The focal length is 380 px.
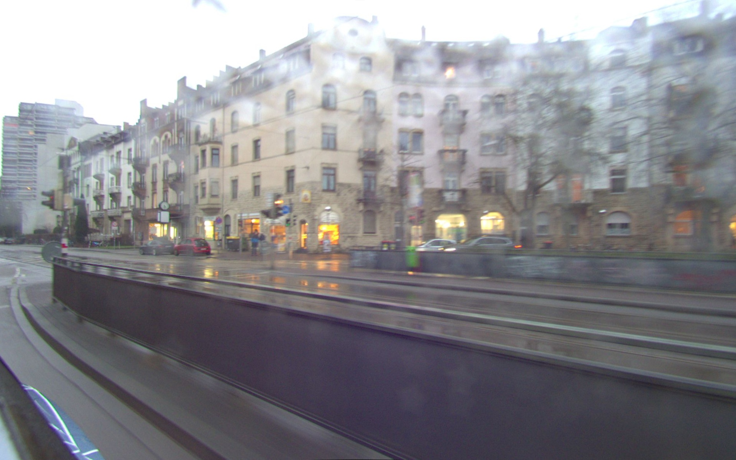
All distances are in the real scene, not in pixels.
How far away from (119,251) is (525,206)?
44.5m

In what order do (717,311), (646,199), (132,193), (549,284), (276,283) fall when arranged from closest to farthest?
(717,311)
(549,284)
(276,283)
(646,199)
(132,193)

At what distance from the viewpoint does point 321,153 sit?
32.1 meters

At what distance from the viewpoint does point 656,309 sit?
740 centimetres

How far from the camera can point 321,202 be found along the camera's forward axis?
31943mm

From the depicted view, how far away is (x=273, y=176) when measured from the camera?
3502 cm

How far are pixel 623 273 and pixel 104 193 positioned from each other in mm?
73170

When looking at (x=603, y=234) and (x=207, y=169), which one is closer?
(x=603, y=234)

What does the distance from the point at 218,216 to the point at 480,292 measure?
118 ft

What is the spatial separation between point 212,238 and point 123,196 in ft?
88.5

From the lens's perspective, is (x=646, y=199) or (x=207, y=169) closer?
(x=646, y=199)

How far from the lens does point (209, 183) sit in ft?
132

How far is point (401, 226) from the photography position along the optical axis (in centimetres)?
3048

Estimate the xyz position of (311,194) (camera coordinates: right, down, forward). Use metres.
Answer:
(-4.18, -2.76, 31.71)

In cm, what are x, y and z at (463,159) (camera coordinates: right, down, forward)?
(916, -606, 3452)

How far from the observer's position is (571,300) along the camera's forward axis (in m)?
8.50

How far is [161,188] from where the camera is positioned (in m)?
49.9

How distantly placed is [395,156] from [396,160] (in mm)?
316

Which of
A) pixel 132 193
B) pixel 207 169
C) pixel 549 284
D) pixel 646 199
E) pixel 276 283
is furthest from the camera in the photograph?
pixel 132 193

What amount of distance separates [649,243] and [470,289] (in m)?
30.0

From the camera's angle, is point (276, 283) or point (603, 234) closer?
point (276, 283)

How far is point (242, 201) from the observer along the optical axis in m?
38.0

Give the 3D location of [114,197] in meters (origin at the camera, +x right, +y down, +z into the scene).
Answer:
(-38.84, -4.76, 59.86)
